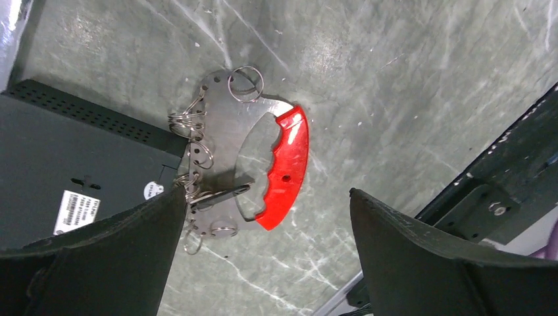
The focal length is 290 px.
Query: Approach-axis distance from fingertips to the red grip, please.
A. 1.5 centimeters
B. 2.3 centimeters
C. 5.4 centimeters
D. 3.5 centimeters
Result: C
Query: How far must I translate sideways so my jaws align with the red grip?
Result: 1.2 centimeters right
